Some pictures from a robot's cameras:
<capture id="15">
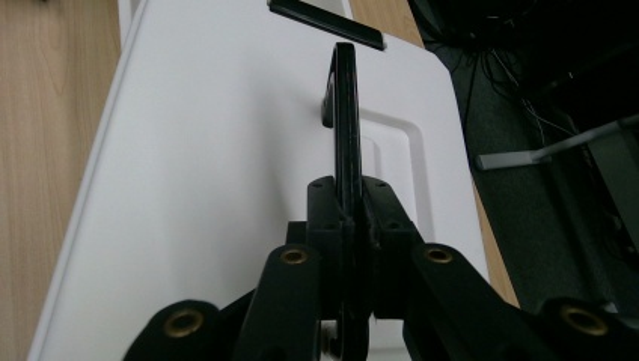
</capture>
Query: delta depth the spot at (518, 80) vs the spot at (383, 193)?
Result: 1.555 metres.
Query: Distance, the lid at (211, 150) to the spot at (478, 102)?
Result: 1.601 metres.
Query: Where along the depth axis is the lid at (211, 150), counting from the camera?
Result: 0.171 metres.
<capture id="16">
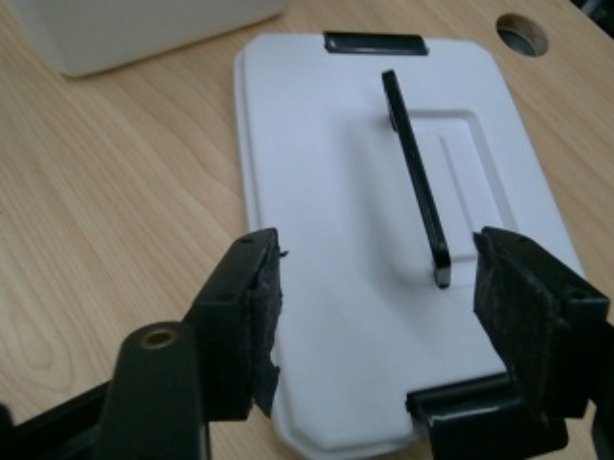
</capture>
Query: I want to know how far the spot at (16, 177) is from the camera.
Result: 0.224 metres.
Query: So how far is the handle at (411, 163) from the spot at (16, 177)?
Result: 0.199 metres.
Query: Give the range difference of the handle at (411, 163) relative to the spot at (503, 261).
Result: 0.112 metres.
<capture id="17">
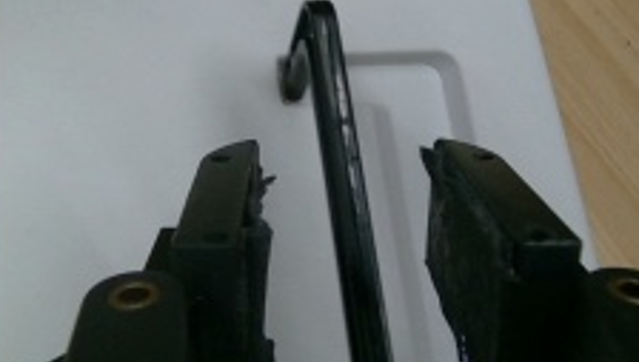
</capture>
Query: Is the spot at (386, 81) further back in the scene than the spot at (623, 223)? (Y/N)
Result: N.
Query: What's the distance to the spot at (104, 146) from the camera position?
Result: 0.169 metres.
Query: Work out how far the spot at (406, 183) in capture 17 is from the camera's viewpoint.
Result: 0.191 metres.
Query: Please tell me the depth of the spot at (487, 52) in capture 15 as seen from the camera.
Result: 1.642 metres.
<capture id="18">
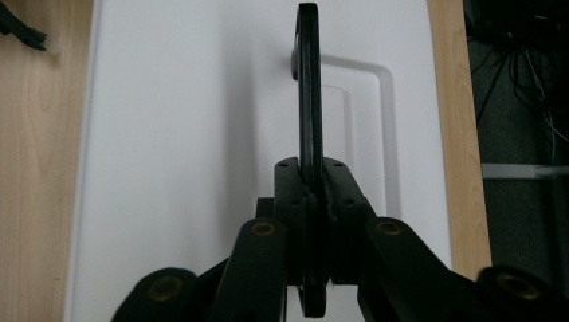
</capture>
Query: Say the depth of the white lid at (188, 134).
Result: 0.170 metres.
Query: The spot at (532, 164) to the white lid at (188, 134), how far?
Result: 1.691 metres.
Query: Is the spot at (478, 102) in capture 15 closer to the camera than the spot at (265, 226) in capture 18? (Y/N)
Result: N.
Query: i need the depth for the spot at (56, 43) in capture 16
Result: 0.224 metres.
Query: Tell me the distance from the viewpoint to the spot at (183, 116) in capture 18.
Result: 0.171 metres.
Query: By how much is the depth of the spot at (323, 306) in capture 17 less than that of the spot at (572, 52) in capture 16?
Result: 0.163 metres.
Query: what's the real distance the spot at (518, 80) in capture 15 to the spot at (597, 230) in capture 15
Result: 0.833 metres.
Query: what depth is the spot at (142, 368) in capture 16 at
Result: 0.063 metres.
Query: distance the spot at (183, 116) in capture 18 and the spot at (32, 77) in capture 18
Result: 0.160 metres.
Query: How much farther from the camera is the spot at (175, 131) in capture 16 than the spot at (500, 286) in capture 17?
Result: 0.171 metres.
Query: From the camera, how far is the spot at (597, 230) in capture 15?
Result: 1.581 metres.
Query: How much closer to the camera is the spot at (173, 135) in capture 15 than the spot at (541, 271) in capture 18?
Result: 1.140 metres.
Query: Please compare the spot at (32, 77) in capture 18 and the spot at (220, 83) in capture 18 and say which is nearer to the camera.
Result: The spot at (220, 83) in capture 18.
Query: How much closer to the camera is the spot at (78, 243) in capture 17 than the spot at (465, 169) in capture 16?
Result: 0.082 metres.
